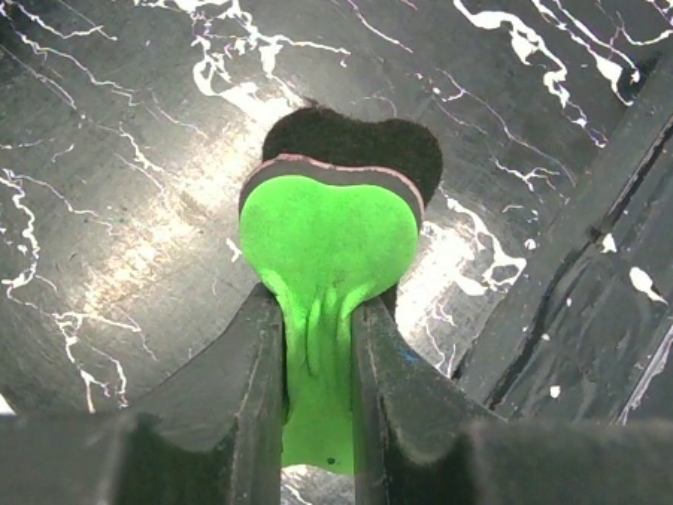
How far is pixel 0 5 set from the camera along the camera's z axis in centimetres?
33.1

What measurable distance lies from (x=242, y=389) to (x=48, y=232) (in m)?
0.266

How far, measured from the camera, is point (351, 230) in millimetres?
119

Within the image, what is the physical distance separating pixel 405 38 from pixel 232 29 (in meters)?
0.103

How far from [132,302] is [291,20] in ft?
0.600

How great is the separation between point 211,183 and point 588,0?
0.918 feet

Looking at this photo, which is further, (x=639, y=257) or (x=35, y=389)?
(x=639, y=257)

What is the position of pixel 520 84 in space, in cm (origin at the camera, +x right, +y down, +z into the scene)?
(11.4, -10.4, 39.7)

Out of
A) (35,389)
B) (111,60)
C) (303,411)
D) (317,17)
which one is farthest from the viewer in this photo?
(317,17)

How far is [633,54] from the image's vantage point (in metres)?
0.422

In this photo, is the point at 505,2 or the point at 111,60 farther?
the point at 505,2

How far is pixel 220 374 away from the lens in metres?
0.092

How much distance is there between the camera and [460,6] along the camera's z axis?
397 millimetres

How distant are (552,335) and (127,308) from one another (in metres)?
0.235

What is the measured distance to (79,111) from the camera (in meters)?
0.331

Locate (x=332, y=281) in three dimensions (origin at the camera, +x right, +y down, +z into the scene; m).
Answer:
(-0.001, 0.005, 0.122)

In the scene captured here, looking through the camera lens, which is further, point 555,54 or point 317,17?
point 555,54

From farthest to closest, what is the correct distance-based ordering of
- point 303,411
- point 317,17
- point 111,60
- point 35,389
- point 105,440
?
point 317,17
point 111,60
point 35,389
point 303,411
point 105,440

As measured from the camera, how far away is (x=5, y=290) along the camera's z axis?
0.308 metres

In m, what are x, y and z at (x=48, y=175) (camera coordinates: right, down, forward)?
(-0.146, -0.039, 0.322)

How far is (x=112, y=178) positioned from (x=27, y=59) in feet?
0.257

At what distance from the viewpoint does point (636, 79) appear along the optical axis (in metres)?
0.419

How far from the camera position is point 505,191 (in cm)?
38.1
